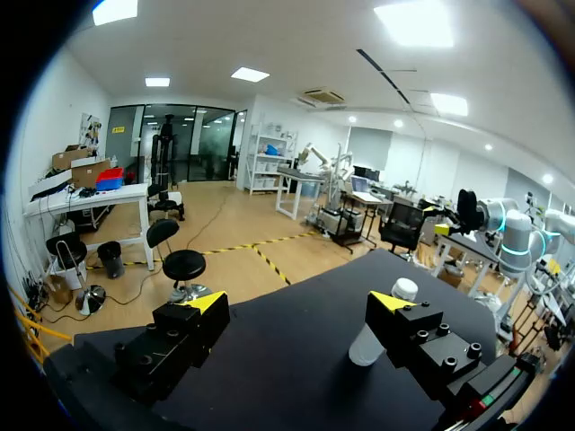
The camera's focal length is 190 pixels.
**Question:** Distance between the point at (354, 329) and the point at (180, 80) please
Report lengths in feet. Number only.
**Answer:** 12.5

**Question:** What depth would a depth sensor at the camera report for the point at (156, 291), in feet? Number only.
**Answer:** 3.5

**Question:** Estimate how far from the lens the point at (180, 80) is. Report lengths in feet. Number only.
**Answer:** 7.1

**Question:** The point at (197, 162) and the point at (397, 260): which of them is farther from the lens?
**Answer:** point at (197, 162)

**Question:** From the camera, how far is the point at (181, 142), in feet? Number only.
**Answer:** 10.8

**Question:** please estimate depth for the point at (343, 77)
Report lengths in feet. Number only.
**Answer:** 7.0

